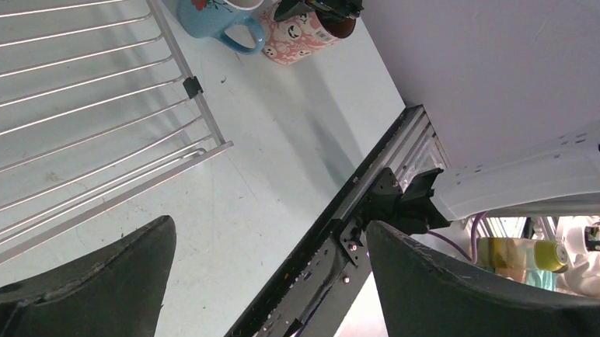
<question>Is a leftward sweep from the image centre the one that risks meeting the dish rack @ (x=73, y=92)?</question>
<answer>yes</answer>
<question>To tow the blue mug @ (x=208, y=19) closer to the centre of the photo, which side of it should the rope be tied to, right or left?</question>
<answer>right</answer>
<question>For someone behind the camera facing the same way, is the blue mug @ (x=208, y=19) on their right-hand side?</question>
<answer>no</answer>
